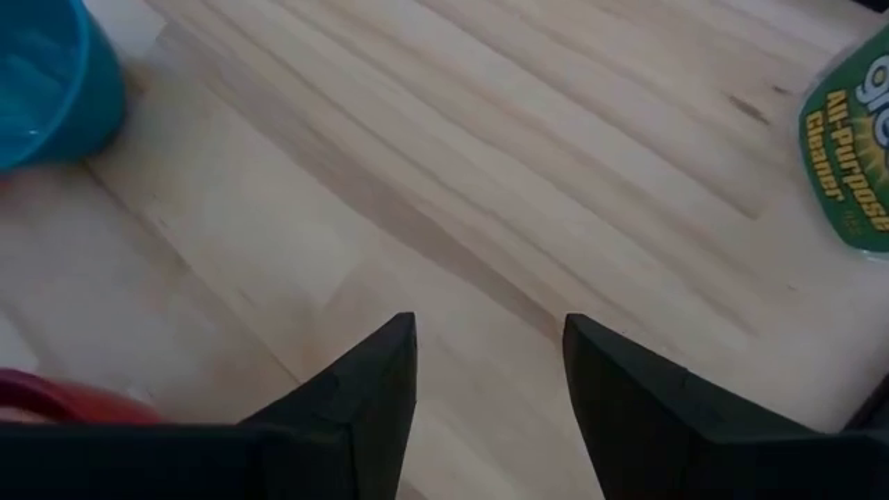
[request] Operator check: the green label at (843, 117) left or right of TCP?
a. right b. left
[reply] a.
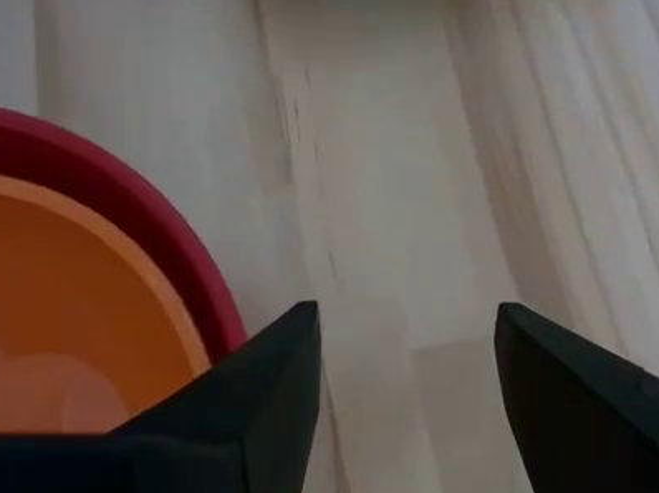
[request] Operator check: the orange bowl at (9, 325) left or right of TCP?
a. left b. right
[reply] a.
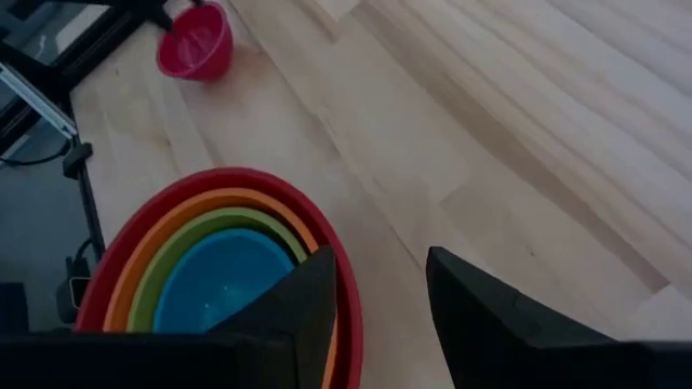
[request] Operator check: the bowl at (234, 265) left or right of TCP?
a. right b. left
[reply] b.
